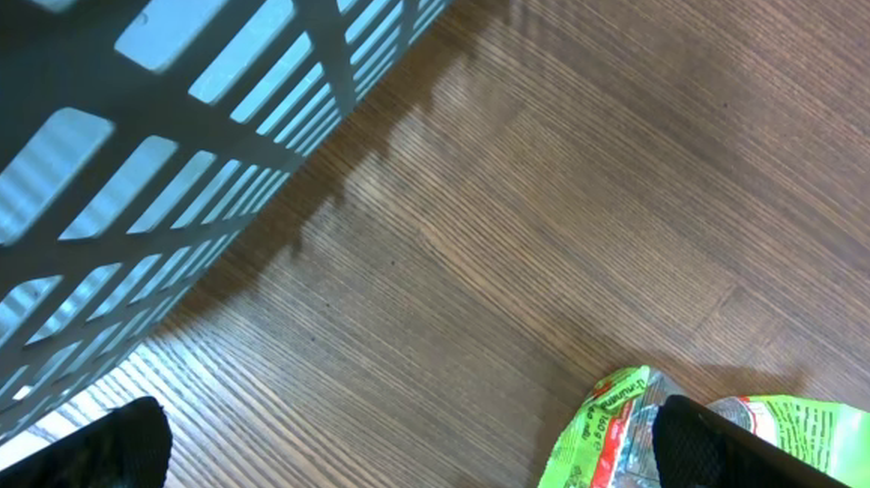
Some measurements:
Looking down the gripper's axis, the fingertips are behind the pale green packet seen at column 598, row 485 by 10.5 cm.
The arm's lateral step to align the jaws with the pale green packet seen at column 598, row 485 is 9.8 cm to the right.
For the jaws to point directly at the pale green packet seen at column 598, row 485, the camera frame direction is down.
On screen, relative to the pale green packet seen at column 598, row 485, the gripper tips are higher.
